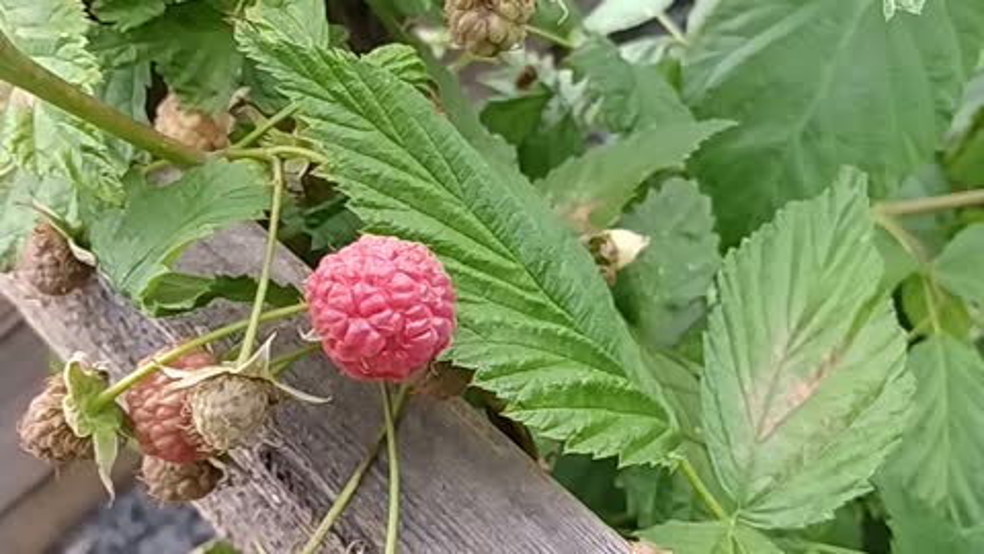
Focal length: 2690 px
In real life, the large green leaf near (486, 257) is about 7.3 centimeters long.
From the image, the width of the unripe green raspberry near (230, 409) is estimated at 1.1 centimeters.
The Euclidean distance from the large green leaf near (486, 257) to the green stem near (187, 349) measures 4.1 centimeters.
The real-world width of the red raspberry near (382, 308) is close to 1.9 centimeters.
